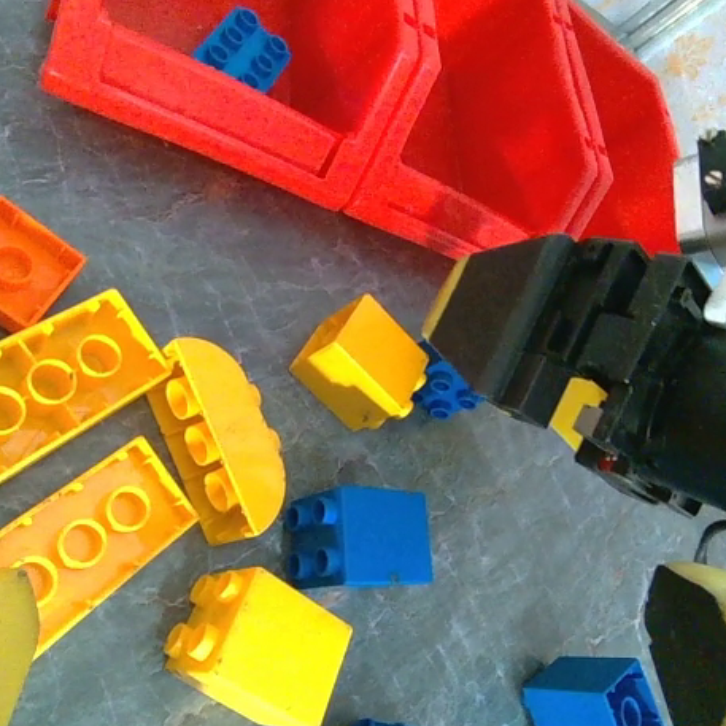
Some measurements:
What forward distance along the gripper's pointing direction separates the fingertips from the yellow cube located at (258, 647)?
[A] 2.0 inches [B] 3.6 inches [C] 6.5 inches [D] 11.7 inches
A

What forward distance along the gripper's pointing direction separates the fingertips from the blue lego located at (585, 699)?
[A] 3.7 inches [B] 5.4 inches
A

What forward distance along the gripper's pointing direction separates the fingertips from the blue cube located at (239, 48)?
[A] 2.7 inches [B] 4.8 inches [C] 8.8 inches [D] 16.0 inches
C

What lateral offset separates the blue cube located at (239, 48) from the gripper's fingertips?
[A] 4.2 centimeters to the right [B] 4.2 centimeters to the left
B

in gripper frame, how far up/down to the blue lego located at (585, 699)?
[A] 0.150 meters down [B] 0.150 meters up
A

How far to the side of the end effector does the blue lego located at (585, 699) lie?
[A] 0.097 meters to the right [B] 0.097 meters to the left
A

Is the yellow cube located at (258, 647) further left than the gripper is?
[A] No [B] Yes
B

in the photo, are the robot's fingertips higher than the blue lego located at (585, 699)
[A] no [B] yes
B

